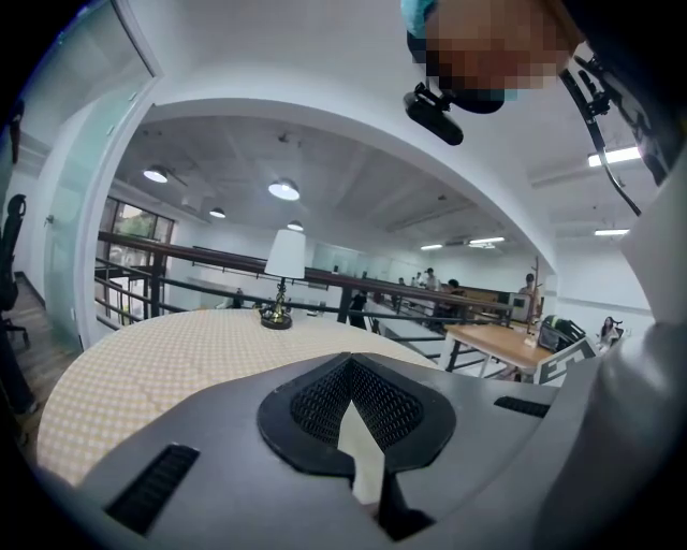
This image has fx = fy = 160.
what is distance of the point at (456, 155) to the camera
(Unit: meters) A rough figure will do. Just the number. 1.18
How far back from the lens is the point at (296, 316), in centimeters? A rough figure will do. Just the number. 75
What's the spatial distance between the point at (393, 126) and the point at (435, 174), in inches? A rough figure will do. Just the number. 24
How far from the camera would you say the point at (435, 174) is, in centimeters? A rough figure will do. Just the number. 129
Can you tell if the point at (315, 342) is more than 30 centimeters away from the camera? Yep.
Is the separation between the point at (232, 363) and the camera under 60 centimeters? Yep.
